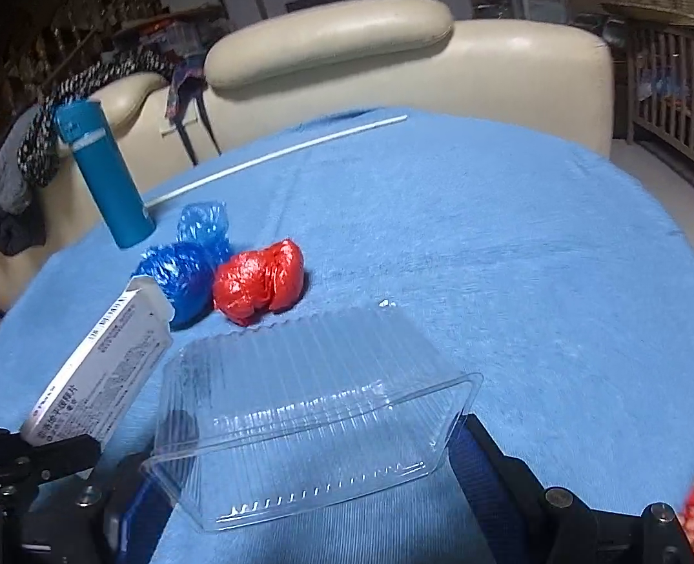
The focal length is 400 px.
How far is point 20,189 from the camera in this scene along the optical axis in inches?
32.12

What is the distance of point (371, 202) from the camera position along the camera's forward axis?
43.5cm

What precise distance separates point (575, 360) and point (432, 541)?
0.140 metres

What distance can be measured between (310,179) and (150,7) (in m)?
4.808

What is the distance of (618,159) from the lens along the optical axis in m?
1.803

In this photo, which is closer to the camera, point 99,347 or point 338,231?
point 99,347

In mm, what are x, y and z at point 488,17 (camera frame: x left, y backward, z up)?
(-1634, -3541, 2979)

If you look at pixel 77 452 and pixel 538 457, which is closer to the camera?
pixel 77 452

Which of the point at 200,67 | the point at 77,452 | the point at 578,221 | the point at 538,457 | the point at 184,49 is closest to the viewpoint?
the point at 77,452

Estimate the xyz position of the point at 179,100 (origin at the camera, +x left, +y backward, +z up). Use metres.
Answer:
(0.370, -0.773, 0.418)

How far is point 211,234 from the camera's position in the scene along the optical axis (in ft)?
1.156

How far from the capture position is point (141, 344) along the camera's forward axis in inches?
7.78

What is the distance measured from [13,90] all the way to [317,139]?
2890mm

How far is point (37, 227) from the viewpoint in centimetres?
99.2

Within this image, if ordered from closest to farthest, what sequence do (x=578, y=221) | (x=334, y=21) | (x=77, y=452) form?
(x=77, y=452) → (x=578, y=221) → (x=334, y=21)

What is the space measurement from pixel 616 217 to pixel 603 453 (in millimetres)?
264

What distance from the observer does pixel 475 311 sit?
269mm

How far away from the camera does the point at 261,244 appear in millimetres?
408

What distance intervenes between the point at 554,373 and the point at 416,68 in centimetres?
67.2

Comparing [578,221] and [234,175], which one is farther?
[234,175]

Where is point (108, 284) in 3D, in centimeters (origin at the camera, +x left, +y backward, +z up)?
(29.1, -42.4, 0.1)

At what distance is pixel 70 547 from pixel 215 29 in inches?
176.36

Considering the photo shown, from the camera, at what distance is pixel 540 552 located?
0.060 metres
